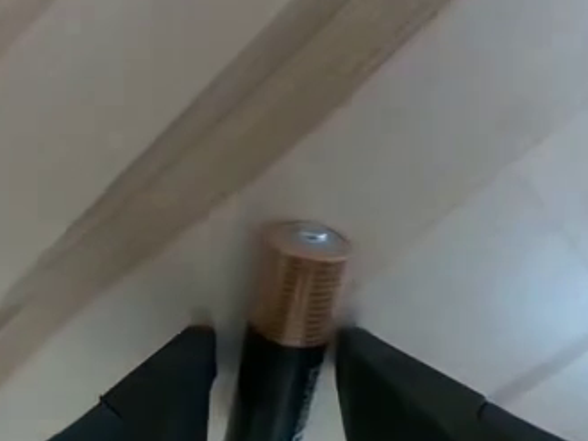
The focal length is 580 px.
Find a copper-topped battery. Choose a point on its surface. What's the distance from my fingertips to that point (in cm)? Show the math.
Where the fingertips would meet: at (267, 364), depth ~ 11.0 cm
Copper-topped battery: at (306, 249), depth ~ 8.6 cm
Ahead = object depth - fingertip depth = 8.6 - 11.0 = -2.4 cm
Right of the fingertips ~ 0.4 cm
Down from the fingertips ~ -2.1 cm
Total distance = sqrt(ahead**2 + right**2 + down**2) = sqrt((-2.4)**2 + 0.4**2 + (-2.1)**2) = 3.2 cm
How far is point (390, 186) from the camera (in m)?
0.09
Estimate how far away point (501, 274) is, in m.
0.09
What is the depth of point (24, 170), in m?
0.09
